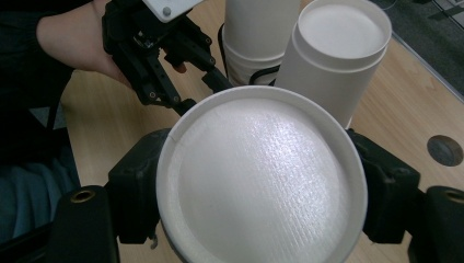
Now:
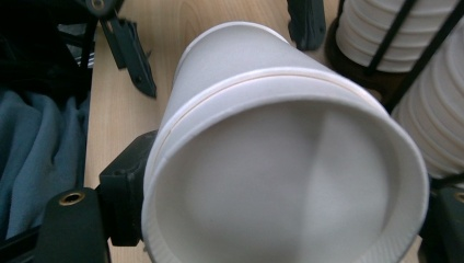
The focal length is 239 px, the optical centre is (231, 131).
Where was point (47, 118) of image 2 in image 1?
[49, 180]
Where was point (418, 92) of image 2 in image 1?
hidden
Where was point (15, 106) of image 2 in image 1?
[24, 177]
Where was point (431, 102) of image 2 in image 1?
hidden
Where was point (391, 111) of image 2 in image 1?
hidden
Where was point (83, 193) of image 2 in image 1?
on the gripper
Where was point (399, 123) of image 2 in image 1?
hidden
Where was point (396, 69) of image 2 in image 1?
hidden
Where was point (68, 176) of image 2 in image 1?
hidden
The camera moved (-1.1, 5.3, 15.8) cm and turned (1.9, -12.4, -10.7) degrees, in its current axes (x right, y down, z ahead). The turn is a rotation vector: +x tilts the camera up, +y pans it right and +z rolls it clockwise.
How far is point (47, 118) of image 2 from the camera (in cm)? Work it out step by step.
Match in image 1: (49, 180)
Lens distortion: small
With the camera's turn undone = (49, 180) rotated by (-1.9, 12.4, 10.7) degrees = (114, 155)
Shift in x = 114 - 47 = 67 px
Pixels from centre = 114 - 231 = -117 px
Depth = (focal length * move right - pixels from centre * move ahead) / shift = (239 * (-1.1) - (-117) * 15.8) / 67 = (-262.9 - (-1848.6)) / 67 = 1585.7 / 67 = 23.7 cm
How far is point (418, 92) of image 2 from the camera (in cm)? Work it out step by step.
Match in image 1: hidden, so can't triangulate
Depth by eye: about 14.9 cm
